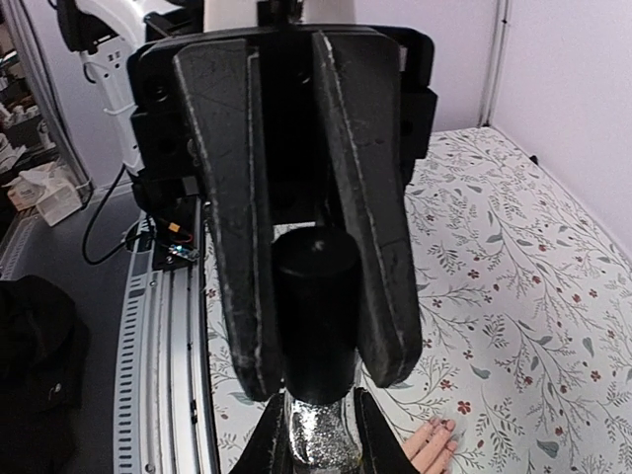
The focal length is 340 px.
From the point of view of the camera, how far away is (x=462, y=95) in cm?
74.7

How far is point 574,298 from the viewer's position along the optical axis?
15.52 inches

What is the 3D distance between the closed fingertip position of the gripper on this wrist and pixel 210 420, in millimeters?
311

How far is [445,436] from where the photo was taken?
0.276 metres

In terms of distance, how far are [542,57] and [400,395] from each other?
0.715m

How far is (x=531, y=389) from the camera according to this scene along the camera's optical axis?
1.042ft

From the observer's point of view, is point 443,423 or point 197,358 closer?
point 443,423

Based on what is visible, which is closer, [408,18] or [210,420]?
[210,420]

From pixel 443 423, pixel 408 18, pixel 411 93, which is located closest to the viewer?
pixel 411 93

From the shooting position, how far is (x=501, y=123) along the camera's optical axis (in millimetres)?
750

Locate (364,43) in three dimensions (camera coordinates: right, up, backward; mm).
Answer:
(12, 47, -73)

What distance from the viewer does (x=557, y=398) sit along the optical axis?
0.992 ft

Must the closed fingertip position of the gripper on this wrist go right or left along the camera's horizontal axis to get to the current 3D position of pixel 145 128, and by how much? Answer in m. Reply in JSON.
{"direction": "left", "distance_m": 0.055}

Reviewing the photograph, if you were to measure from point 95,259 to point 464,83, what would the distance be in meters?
0.902

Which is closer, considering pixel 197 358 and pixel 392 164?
pixel 392 164

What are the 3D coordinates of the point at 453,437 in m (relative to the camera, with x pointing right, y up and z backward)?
(0.147, -0.218, -0.297)

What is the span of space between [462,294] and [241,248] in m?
0.439

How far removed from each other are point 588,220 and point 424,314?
1.354ft

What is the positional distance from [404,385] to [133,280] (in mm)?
426

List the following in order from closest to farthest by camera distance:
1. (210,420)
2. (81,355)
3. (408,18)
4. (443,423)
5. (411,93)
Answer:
(411,93) → (443,423) → (210,420) → (81,355) → (408,18)

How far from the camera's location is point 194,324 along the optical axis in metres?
0.424

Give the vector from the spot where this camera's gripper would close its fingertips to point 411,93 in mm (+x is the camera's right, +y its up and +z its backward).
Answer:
(31, 101, -12)

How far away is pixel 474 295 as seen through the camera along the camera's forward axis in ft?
1.386

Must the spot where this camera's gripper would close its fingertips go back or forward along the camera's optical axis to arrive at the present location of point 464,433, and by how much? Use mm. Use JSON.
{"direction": "forward", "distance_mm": 205}

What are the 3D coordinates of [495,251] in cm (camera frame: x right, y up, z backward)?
(27.7, -2.5, -47.4)

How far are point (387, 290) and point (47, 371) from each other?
1.708 ft

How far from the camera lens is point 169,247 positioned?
50.4cm
